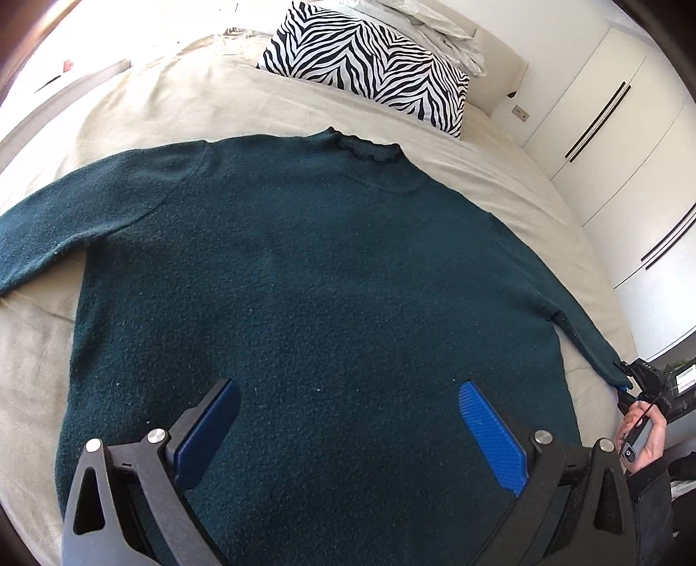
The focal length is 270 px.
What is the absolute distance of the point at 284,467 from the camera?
0.125 meters

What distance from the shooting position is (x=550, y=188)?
33.34 inches

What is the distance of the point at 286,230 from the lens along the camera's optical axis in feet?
0.686

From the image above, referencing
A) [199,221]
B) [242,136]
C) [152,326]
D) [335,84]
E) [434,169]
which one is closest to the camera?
[152,326]

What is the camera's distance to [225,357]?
0.475ft

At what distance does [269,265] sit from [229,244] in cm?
3.6

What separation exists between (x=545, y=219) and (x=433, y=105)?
1.386ft

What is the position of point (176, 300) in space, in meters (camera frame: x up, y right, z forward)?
(0.001, -0.110, 0.147)

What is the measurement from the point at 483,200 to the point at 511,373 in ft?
1.059

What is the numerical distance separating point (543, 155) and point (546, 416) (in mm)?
2290

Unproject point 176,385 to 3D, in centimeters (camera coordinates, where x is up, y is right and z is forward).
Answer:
(-4.8, -9.8, 12.5)

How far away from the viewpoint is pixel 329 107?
396 mm

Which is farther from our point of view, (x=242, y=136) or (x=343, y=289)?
(x=242, y=136)

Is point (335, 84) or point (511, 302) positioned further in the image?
point (335, 84)

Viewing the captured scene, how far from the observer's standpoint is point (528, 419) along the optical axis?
200 millimetres

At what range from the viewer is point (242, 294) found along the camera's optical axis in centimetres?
16.8

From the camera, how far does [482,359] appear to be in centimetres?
21.4

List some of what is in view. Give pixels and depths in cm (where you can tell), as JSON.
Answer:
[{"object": "bed", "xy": [182, 108], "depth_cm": 26.2}, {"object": "zebra pillow", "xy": [369, 66]}]
